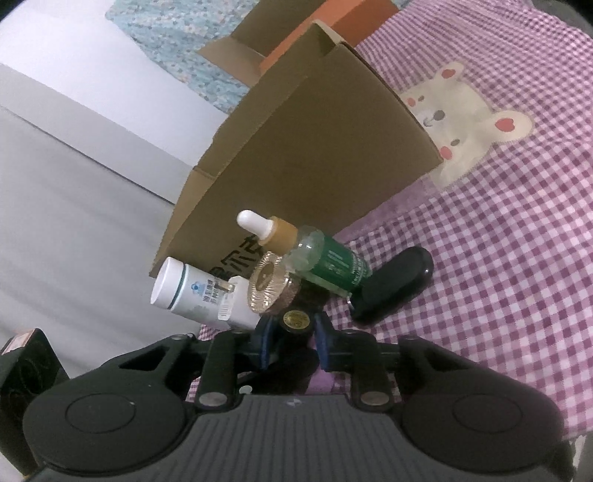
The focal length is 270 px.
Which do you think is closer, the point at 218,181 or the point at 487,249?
the point at 487,249

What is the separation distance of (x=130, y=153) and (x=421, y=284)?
124.7cm

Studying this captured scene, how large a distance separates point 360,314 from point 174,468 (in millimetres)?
150

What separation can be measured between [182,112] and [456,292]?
1398mm

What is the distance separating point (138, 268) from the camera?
1.113 meters

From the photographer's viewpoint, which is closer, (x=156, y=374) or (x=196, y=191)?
(x=156, y=374)

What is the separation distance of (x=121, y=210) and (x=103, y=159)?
0.863 feet

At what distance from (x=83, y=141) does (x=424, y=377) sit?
4.680ft

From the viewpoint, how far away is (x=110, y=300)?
97.7cm

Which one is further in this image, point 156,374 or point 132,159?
point 132,159

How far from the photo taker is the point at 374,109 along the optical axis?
0.148 m

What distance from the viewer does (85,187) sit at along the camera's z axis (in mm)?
989

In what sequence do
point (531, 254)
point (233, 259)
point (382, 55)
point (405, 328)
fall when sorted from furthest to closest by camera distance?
1. point (382, 55)
2. point (233, 259)
3. point (405, 328)
4. point (531, 254)

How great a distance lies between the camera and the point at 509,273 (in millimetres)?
111

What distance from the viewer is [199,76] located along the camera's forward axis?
1.241m

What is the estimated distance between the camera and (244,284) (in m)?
0.248

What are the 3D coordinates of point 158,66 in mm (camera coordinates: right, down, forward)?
(-763, -1045, 1146)

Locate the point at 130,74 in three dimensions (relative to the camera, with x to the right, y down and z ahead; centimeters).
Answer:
(-82.0, -89.0, 97.9)

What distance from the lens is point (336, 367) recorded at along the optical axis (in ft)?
0.304

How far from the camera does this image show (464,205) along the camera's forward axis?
0.490 ft

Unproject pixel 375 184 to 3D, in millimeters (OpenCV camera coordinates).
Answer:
(60, -51, 195)

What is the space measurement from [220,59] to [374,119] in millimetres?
668

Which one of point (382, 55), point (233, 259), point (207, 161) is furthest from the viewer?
point (207, 161)
